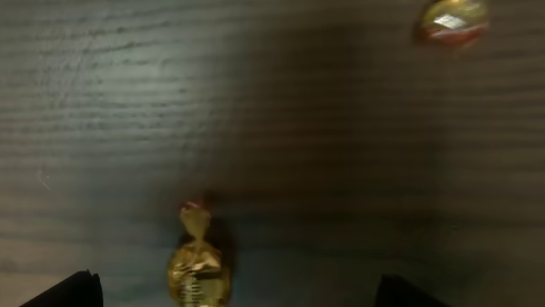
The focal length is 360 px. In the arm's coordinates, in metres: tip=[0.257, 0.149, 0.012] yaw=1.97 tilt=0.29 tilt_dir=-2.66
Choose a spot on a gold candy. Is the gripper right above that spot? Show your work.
Gold candy: at (198, 280)
Where the gripper would land: (247, 235)
Gap right in the image ≈ -0.015 m
Gap up in the image ≈ -0.010 m
Image right, in the arm's axes = (cos(yaw), sin(yaw)) = (cos(1.97), sin(1.97)) = (-0.389, 0.921)
Image up, in the arm's axes = (-sin(yaw), cos(yaw)) = (-0.921, -0.389)
Move = gap right × image right + gap up × image up = -0.015 × (-0.389, 0.921) + (-0.010) × (-0.921, -0.389) = (0.015, -0.010) m
New position = tip + move = (0.257, 0.149) + (0.015, -0.010) = (0.272, 0.139) m
Distance to move = √(0.015² + (-0.010)²) = 0.018 m
Lined up (within 0.02 m)? 0.018 < 0.02, so yes
